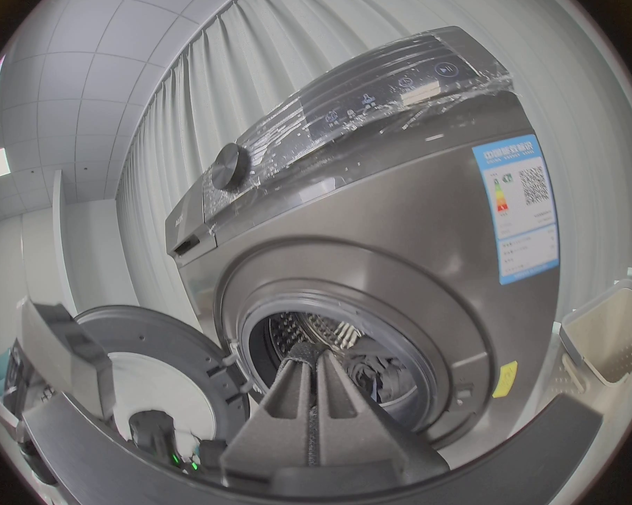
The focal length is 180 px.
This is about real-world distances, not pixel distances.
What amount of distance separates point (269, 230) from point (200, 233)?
0.472 feet

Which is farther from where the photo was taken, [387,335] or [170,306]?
[170,306]

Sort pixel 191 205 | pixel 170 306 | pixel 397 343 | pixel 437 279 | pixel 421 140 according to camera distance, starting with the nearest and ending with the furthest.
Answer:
pixel 421 140 → pixel 437 279 → pixel 397 343 → pixel 191 205 → pixel 170 306

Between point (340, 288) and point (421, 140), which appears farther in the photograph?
point (340, 288)

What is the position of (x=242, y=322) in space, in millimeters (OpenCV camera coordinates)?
(-122, 117, 277)

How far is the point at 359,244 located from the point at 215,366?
352mm

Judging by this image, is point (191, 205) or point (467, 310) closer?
point (467, 310)

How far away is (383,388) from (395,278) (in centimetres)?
27.5

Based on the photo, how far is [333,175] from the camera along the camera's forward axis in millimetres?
151

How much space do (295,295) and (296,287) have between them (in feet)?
0.04

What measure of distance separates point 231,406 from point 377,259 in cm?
40.8

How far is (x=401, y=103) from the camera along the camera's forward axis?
0.348 ft

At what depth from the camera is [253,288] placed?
251 mm

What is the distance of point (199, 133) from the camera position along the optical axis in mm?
928

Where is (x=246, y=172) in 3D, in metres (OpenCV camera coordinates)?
(-0.078, -0.092, 0.187)

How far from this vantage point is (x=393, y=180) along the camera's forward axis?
5.21 inches

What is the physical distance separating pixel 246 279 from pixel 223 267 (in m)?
0.04

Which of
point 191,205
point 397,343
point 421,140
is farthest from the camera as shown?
point 191,205

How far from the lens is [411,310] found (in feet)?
0.52

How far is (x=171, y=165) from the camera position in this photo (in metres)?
1.13

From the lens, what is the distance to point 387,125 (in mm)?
118

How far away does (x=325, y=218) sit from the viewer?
166mm

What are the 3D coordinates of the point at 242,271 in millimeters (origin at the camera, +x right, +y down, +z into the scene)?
(-108, 28, 252)
